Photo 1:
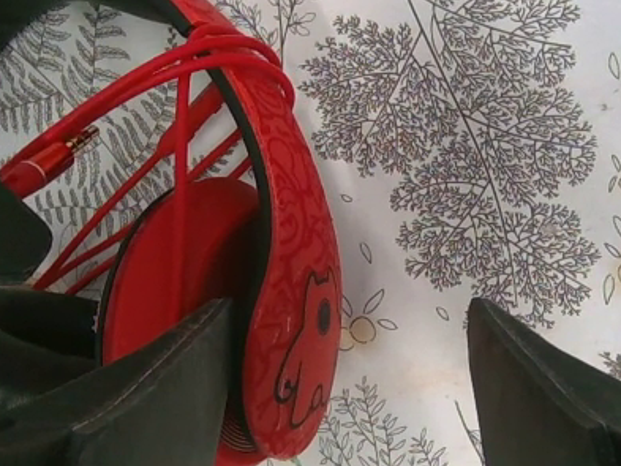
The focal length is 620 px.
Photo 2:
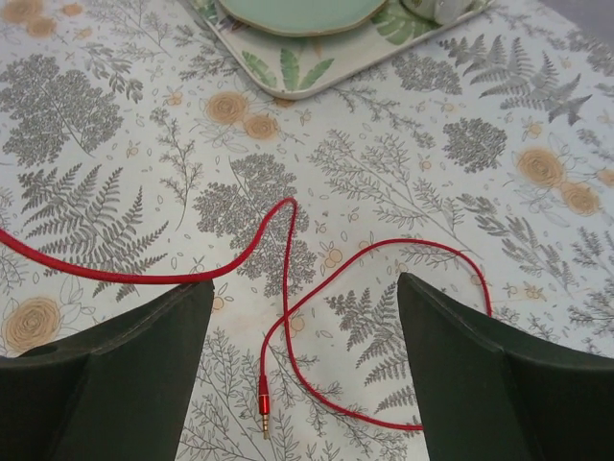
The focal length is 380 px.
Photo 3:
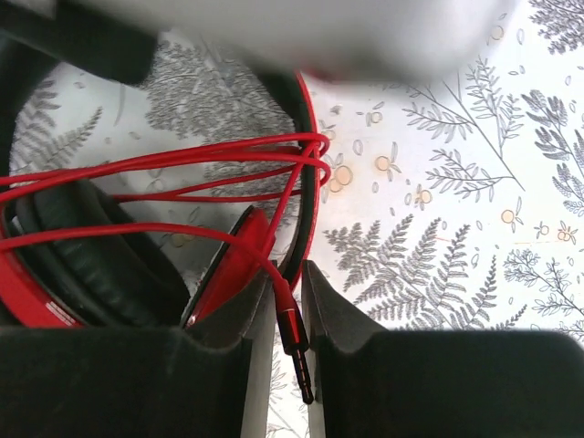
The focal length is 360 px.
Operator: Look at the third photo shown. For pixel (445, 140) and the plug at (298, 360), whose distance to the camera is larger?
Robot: Pixel (445, 140)
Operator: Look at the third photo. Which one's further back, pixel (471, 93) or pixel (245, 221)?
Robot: Pixel (471, 93)
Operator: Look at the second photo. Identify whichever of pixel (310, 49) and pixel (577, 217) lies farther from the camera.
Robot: Pixel (310, 49)
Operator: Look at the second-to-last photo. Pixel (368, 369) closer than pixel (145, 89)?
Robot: Yes
